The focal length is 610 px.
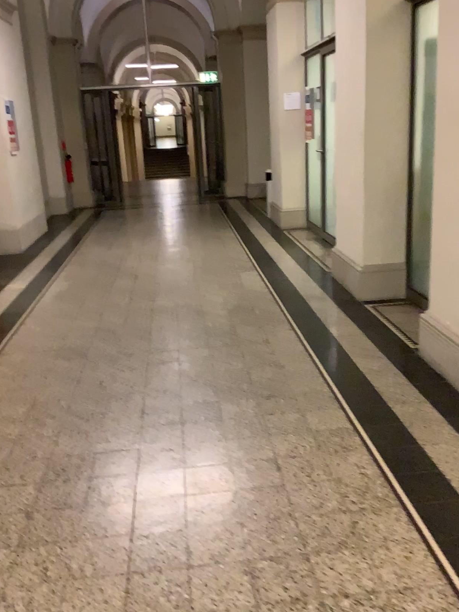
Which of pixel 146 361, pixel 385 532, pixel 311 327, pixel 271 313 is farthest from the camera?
pixel 271 313

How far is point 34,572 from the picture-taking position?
2061 millimetres

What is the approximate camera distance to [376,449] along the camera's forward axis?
267cm

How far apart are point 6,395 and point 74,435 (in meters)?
0.70

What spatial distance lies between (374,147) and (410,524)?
3.07 meters

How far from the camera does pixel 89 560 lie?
2.10 metres

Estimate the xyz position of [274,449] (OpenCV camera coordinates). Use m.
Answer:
(0.20, 0.64, 2.74)

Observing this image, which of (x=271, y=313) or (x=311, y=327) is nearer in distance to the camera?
(x=311, y=327)

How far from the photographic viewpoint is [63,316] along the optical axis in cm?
473

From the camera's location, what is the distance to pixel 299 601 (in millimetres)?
1888

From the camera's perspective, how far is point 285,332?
13.6 feet

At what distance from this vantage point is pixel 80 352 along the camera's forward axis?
399cm

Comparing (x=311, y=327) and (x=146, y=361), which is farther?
(x=311, y=327)

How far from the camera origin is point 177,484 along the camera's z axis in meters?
2.52

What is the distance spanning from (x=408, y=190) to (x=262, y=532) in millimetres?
3207

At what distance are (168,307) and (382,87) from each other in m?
2.31

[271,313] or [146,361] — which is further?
[271,313]

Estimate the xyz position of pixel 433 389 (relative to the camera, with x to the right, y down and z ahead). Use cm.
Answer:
(107, 44, 320)

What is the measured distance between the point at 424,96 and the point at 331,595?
3.55 metres

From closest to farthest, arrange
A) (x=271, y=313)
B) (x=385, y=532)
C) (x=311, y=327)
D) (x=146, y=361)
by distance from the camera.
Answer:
(x=385, y=532)
(x=146, y=361)
(x=311, y=327)
(x=271, y=313)

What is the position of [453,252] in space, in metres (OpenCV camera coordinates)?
(1.17, -0.28, 3.18)

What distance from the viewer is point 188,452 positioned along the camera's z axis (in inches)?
108

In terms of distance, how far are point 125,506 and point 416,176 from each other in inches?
130
